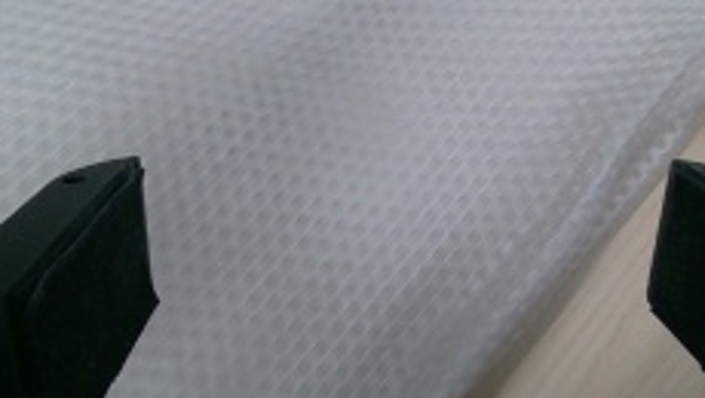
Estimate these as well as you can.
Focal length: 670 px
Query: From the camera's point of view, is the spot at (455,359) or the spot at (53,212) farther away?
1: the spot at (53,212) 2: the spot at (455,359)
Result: 2
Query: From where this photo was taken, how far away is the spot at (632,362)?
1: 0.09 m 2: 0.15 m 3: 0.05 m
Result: 2
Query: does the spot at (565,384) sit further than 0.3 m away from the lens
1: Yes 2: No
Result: 2
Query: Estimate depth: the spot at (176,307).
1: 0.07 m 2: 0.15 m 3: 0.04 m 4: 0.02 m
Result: 2
